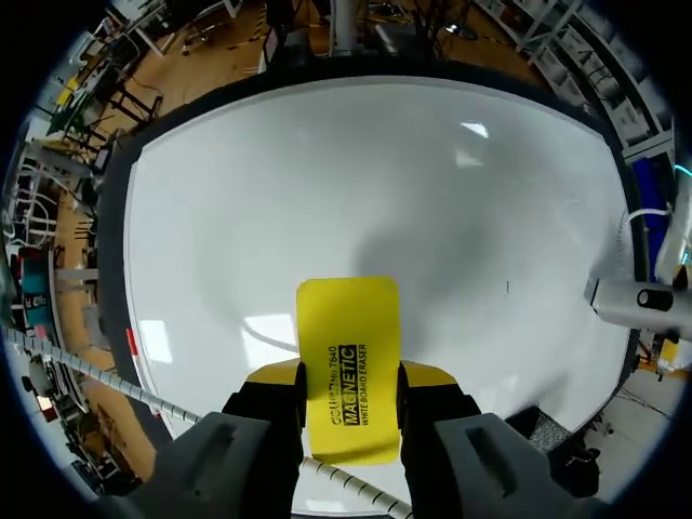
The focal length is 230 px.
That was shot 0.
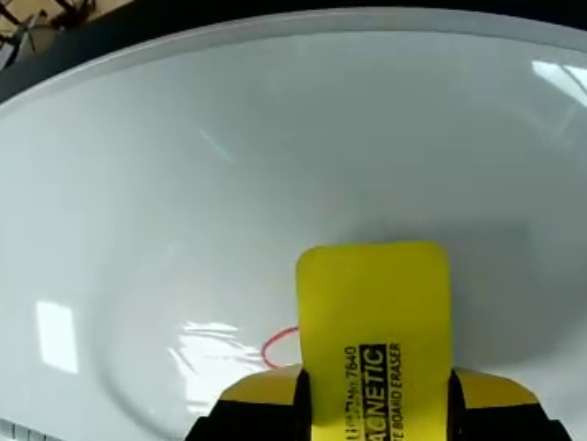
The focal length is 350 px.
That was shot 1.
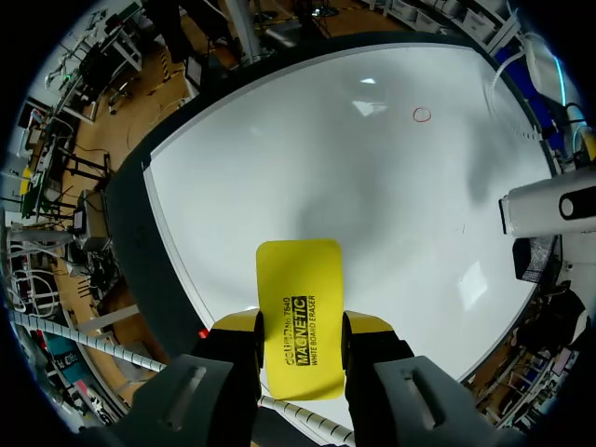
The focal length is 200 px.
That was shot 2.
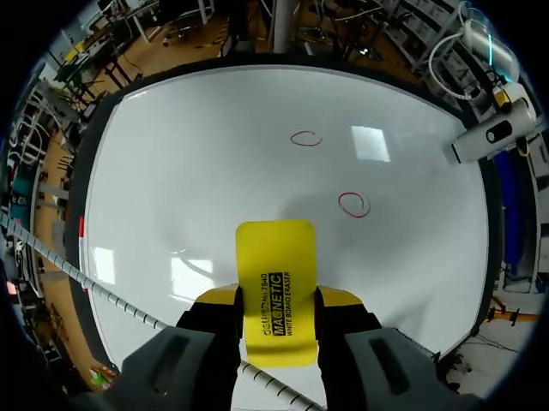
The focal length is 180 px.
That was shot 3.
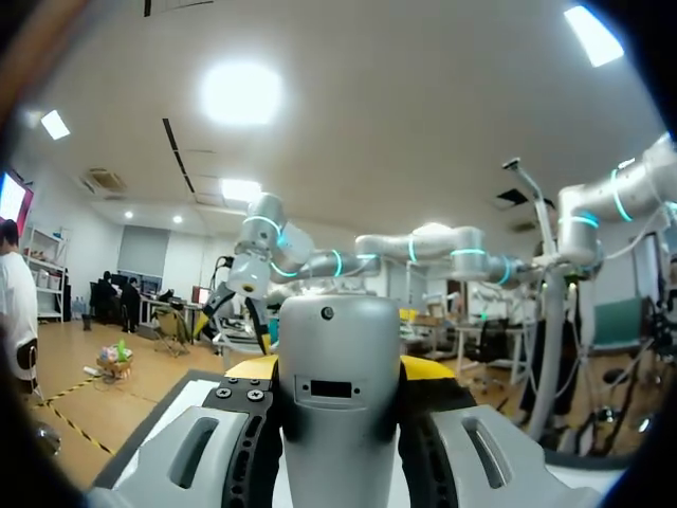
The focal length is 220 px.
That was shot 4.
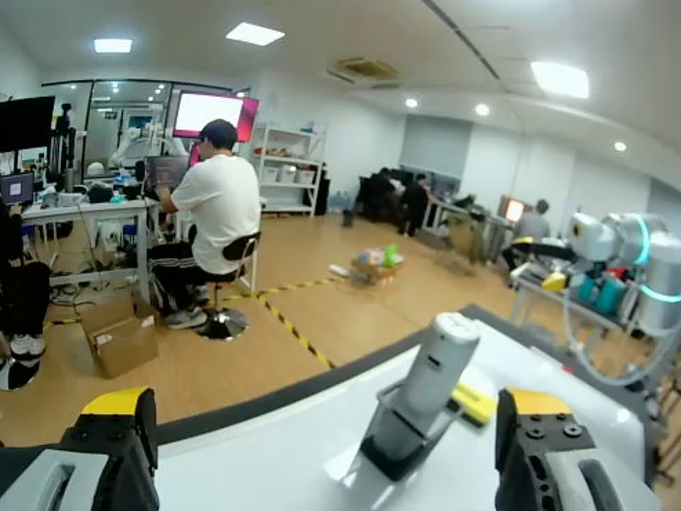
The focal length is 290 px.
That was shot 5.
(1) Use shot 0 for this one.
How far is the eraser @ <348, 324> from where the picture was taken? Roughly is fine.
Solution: Around 10 centimeters
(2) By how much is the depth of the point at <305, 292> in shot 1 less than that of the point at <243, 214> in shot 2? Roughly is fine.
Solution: 10 centimeters
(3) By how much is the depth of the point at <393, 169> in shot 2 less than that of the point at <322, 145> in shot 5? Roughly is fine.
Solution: 475 centimeters
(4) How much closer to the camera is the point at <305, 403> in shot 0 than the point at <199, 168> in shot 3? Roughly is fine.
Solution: 12 centimeters
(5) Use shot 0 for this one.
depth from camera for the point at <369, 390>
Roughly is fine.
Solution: Around 9 centimeters
